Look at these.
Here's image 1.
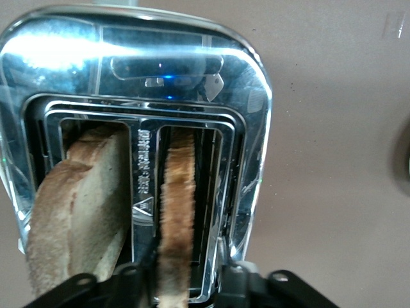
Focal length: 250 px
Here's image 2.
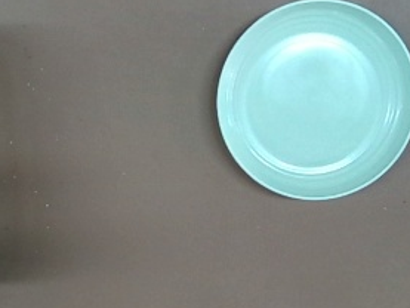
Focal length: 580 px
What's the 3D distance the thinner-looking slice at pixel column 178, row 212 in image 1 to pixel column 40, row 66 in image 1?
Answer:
~9.7 cm
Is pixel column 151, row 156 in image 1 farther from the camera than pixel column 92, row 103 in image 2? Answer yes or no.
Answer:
no
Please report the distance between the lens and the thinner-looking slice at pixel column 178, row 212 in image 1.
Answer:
~12.9 cm
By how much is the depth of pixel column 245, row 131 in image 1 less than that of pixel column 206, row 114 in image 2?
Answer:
45.1 cm
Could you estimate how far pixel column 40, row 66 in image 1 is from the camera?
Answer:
~11.7 cm
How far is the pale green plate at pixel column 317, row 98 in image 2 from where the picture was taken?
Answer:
~58.8 cm
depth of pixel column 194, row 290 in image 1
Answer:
~19.5 cm
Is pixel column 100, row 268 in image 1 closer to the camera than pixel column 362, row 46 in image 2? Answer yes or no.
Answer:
yes
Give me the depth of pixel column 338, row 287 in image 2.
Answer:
~62.9 cm
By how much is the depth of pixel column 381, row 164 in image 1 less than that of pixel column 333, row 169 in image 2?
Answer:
21.6 cm
